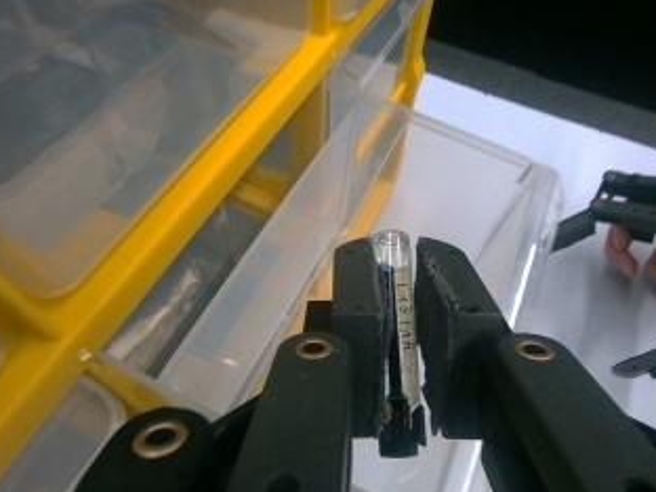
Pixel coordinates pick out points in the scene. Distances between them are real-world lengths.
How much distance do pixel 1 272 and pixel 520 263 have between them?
14.2 cm

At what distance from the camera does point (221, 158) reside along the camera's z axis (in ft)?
0.39

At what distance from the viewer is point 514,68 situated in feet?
4.88

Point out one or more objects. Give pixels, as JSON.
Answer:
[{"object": "clear drawer", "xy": [457, 207]}, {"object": "small clear glass vial", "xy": [398, 316]}]

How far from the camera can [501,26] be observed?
56.00 inches

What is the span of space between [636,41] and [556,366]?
161.5 cm

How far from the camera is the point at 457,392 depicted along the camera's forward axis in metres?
0.08

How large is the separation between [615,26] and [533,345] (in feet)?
5.21

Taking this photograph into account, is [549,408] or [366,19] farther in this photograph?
[366,19]

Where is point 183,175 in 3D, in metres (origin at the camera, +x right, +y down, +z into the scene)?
(-0.036, -0.018, 0.116)

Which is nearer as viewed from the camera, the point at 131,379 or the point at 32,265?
the point at 32,265

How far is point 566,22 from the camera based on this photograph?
1.33m

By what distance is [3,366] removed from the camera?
0.285ft

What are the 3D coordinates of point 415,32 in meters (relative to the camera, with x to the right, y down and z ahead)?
(0.052, -0.127, 0.268)

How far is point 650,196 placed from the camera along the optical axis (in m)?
0.29

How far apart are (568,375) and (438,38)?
5.572ft

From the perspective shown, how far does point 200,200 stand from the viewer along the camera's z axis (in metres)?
0.12

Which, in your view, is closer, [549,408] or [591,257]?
[549,408]
